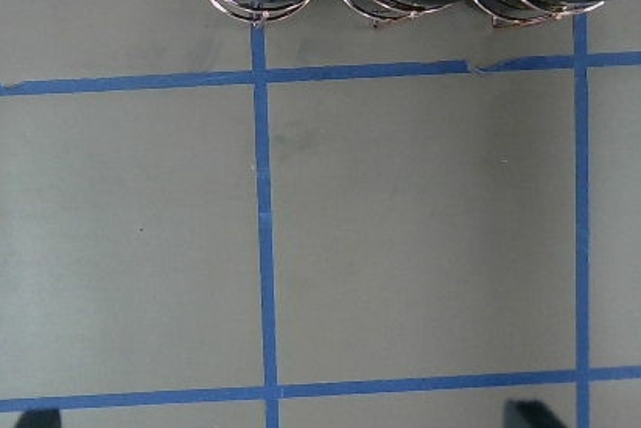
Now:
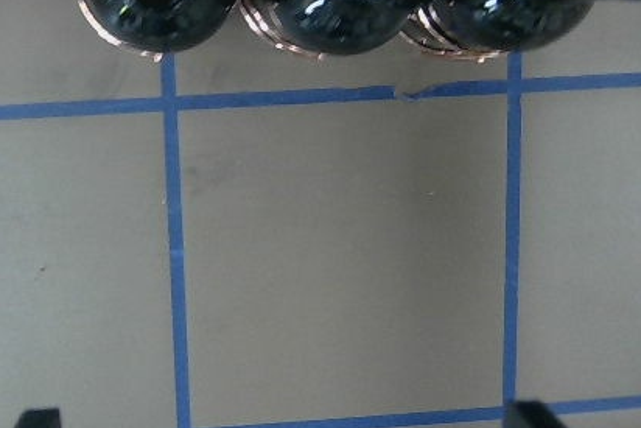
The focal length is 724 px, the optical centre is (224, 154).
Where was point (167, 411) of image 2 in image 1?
[255, 368]
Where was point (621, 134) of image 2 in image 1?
out of view
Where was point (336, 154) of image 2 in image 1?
[414, 124]
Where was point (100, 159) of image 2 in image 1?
[195, 127]
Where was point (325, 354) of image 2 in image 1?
[404, 314]
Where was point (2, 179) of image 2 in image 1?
[106, 146]
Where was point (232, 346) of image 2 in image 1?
[316, 305]
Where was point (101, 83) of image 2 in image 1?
[197, 57]
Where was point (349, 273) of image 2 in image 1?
[426, 236]
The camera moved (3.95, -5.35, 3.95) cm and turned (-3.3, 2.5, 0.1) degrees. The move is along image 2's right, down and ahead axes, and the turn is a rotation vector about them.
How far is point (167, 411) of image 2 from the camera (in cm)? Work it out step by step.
Match in image 1: (255, 368)
Lens distortion: small
Corrected for the turn = (255, 368) rotated by (3.3, -2.5, -0.1) degrees = (223, 323)
Parallax in y = 323 - 411 = -88 px
Pixels from centre = 323 - 154 = 169 px
Depth = (focal length * move down - pixels from centre * move ahead) / parallax = (724 * (-5.35) - 169 * 3.95) / (-88) = (-3873.4 - 667.55) / (-88) = -4540.95 / (-88) = 51.6 cm
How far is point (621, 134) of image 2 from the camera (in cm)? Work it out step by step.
Match in image 1: out of view, so can't triangulate
Depth: about 50.4 cm
